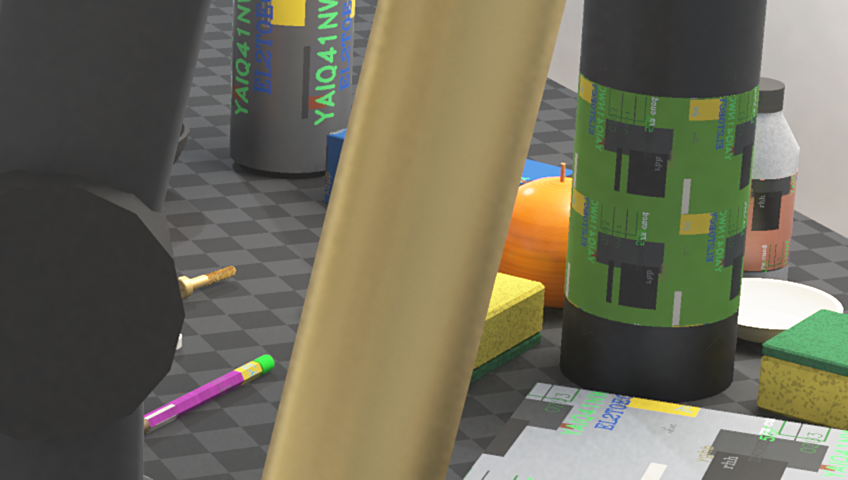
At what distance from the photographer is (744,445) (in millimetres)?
1192

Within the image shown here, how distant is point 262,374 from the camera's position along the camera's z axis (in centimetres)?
127.4

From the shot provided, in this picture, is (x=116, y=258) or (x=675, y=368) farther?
(x=675, y=368)

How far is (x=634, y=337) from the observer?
1.256 metres

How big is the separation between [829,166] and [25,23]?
90.0cm

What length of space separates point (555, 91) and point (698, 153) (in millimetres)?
600

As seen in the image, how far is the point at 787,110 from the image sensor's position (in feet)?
5.532

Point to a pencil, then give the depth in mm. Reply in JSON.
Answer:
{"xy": [207, 393], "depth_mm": 1234}

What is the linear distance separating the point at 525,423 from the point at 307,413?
57.4 cm

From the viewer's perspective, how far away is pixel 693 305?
1252 millimetres

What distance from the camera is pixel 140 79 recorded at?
0.840m

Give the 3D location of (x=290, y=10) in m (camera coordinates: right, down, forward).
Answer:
(-0.080, -0.138, 1.553)

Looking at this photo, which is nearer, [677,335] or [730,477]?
[730,477]

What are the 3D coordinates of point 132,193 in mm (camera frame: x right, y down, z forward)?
(-97, -15, 856)

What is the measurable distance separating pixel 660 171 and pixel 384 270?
0.614 metres

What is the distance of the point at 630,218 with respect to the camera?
1.239 m

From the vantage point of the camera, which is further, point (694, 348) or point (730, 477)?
point (694, 348)

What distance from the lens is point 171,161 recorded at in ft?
2.870
